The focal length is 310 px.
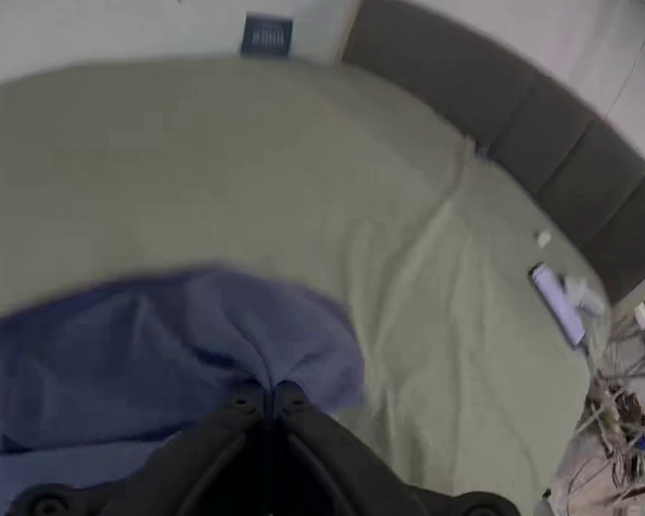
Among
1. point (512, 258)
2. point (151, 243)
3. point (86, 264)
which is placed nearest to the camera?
point (86, 264)

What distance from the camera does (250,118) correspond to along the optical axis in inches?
19.23

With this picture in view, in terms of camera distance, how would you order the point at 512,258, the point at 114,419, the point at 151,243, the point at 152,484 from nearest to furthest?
the point at 152,484 → the point at 114,419 → the point at 151,243 → the point at 512,258

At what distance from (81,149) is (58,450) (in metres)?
0.372

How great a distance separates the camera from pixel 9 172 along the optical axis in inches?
9.75

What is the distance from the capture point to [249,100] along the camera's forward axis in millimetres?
542

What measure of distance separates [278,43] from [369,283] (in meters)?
0.954

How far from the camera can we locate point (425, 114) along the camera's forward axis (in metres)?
0.731

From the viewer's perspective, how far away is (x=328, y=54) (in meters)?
1.019

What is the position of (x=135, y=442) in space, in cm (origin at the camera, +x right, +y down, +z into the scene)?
(-11.5, 12.1, 15.2)

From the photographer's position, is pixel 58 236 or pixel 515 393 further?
pixel 515 393

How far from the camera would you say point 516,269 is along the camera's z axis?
1.532 feet

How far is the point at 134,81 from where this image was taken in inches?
19.51

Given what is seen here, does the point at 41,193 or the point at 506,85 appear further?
the point at 506,85

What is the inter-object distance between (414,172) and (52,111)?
647 mm

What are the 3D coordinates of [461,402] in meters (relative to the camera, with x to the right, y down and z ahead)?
(0.146, 0.144, 0.281)

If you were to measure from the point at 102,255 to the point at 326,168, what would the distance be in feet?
1.063

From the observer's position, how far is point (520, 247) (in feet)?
1.691

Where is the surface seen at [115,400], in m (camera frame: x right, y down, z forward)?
(-0.134, 0.097, 0.163)

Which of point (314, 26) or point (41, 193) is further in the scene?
point (314, 26)

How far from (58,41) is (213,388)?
906 millimetres

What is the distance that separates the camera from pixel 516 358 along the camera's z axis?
350 mm

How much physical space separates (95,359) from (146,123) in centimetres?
37.9
